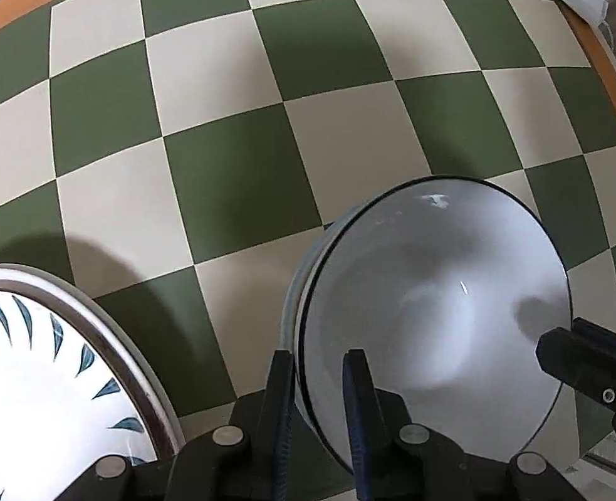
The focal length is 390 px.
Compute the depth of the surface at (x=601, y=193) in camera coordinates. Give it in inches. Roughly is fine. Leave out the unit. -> 10
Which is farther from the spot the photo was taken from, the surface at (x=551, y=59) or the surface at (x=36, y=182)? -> surface at (x=551, y=59)
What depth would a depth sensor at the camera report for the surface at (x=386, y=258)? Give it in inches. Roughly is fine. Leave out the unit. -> 6
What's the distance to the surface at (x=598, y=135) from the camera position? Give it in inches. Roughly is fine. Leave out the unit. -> 10
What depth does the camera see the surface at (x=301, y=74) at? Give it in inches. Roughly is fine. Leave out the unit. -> 9
